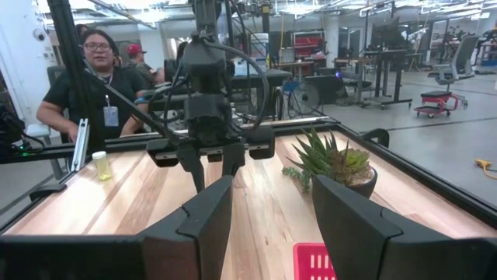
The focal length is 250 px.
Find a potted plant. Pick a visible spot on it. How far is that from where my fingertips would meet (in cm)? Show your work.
Where the fingertips would meet: pixel (273, 185), depth ≈ 10.9 cm
Potted plant: pixel (342, 164), depth ≈ 37.9 cm
Ahead = object depth - fingertip depth = 37.9 - 10.9 = 27.0 cm
Right of the fingertips ≈ 13.0 cm
Down from the fingertips ≈ 1.5 cm
Total distance = √(ahead² + right² + down²) = √(27.0² + 13.0² + 1.5²) = 30.0 cm
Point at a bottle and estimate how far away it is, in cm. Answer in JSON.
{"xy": [99, 155], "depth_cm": 57.4}
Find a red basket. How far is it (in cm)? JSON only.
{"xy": [313, 267], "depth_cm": 25.9}
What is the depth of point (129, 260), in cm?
3.6
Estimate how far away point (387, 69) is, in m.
4.081
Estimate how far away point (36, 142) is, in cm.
78.1
